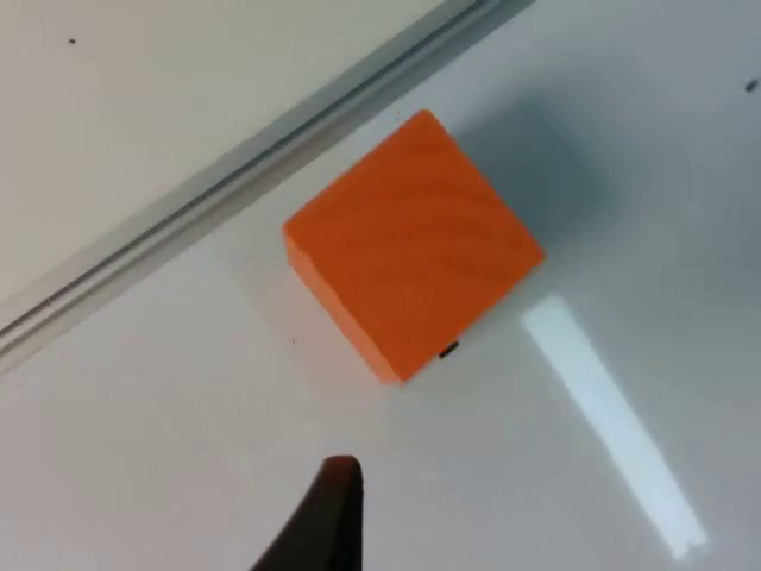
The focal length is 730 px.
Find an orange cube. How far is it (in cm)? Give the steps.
Pixel: (408, 246)
Edge pixels: (346, 172), (470, 324)
Apparent span = √((470 − 346)² + (324 − 172)²) = 196 px
Actual span ≈ 5.1 cm
Depth = focal length × actual span ÷ apparent span = 730 × 5.1 ÷ 196 = 19.0 cm
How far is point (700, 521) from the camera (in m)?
0.24
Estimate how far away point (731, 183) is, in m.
0.26
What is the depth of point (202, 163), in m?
0.24
